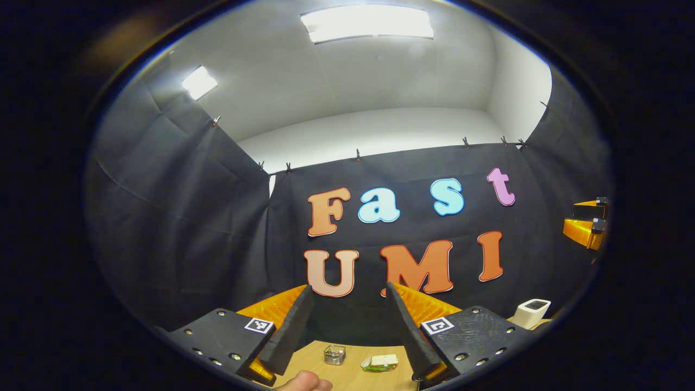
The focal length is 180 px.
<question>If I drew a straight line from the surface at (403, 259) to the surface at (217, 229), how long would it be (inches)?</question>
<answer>36.9 inches</answer>
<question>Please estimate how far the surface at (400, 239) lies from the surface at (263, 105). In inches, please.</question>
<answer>104.4 inches</answer>
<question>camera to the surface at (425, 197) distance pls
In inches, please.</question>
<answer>33.8 inches</answer>
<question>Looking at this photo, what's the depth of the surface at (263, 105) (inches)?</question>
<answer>79.1 inches</answer>
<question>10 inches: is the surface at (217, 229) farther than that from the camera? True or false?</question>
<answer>true</answer>
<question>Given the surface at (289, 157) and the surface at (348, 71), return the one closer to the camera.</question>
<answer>the surface at (348, 71)</answer>
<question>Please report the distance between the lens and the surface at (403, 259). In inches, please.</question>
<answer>29.0 inches</answer>
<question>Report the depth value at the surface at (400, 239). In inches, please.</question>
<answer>31.3 inches</answer>
